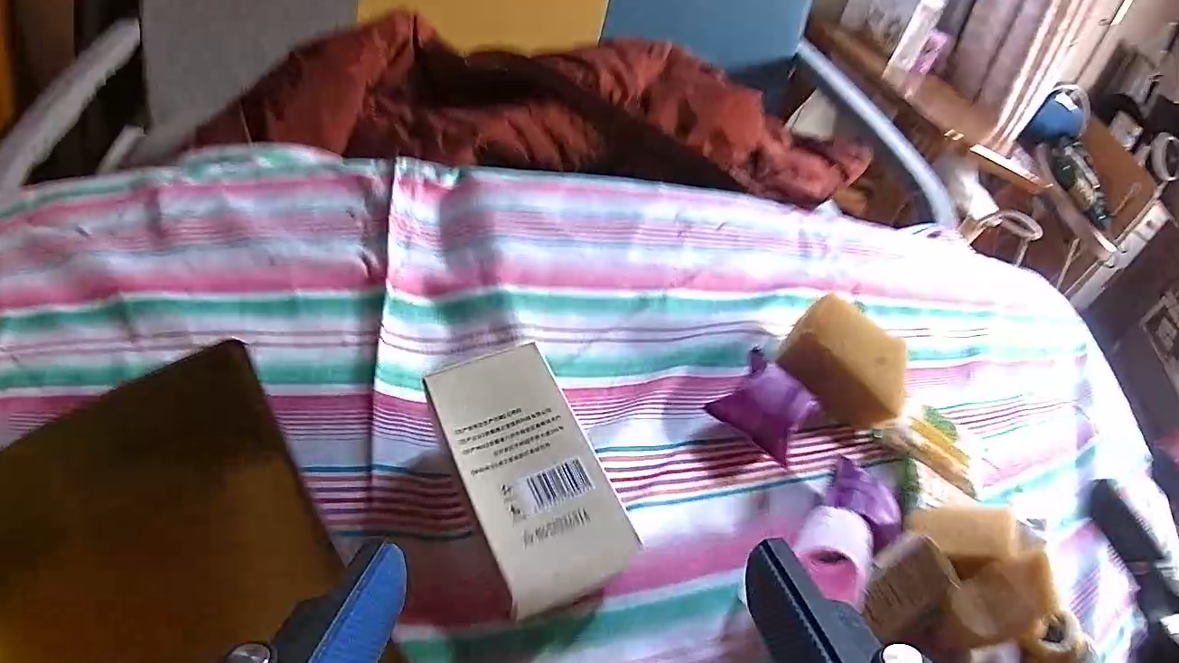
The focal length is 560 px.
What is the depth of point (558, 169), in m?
0.469
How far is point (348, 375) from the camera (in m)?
0.263
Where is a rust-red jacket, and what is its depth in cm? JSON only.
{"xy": [514, 97], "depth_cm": 45.4}
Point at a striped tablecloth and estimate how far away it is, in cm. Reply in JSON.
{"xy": [677, 304], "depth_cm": 34.6}
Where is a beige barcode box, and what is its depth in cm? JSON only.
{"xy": [532, 476], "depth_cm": 20.0}
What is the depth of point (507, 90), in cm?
45.2
